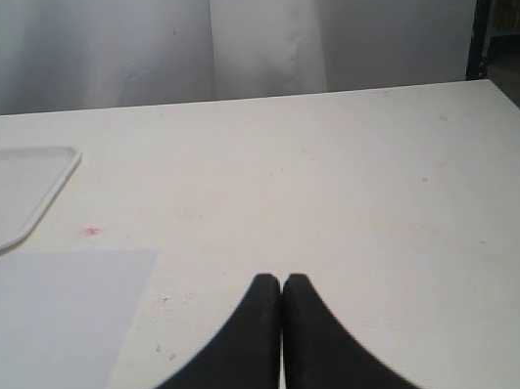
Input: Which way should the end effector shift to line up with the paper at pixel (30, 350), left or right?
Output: left
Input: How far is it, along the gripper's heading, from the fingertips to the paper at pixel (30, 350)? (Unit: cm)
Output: 17.7
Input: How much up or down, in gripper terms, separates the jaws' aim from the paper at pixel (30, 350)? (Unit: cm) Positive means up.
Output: -13.7
